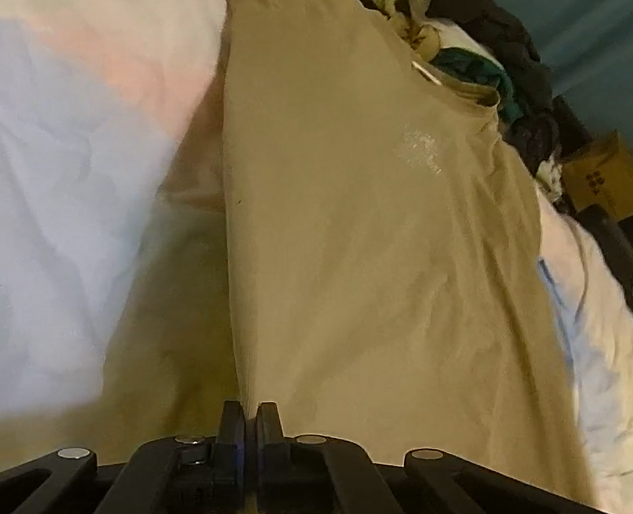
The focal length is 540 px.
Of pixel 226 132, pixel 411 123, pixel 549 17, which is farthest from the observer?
pixel 549 17

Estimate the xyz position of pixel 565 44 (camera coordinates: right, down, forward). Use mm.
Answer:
(881, -740, 1628)

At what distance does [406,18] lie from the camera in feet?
4.252

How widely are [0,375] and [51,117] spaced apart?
15.1 cm

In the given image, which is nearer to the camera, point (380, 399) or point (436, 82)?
point (380, 399)

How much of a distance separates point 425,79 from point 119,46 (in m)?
0.430

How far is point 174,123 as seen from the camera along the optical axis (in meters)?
0.338

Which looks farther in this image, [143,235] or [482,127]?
[482,127]

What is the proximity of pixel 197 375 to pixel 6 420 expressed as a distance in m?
0.105

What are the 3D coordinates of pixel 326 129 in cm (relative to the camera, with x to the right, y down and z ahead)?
(0.9, -10.6, 44.1)

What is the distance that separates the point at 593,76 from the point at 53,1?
191.3 centimetres

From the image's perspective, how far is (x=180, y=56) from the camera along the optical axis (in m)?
0.372

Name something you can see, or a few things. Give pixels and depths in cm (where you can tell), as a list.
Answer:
- tan long-sleeved shirt (360,191)
- brown paper bag (603,180): 176.1 cm

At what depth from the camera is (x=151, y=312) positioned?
26.9 cm

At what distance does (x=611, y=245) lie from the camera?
138.5 cm

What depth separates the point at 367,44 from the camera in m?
0.578

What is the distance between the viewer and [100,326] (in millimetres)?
245

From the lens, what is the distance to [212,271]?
0.308 meters
